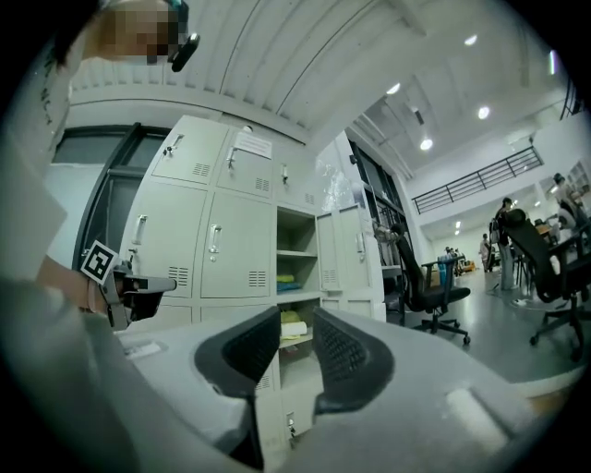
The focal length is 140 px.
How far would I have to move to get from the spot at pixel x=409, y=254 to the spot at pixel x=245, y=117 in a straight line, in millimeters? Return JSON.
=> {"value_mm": 2245}
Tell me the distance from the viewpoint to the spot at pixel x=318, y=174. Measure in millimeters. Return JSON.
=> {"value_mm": 946}
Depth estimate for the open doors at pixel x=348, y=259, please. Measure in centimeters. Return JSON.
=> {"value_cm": 65.2}
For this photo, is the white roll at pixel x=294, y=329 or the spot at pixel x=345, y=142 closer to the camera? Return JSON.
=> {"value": "white roll at pixel x=294, y=329"}
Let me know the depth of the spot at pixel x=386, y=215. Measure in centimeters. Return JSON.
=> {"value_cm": 354.8}
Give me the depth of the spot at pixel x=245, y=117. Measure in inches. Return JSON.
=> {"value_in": 49.8}
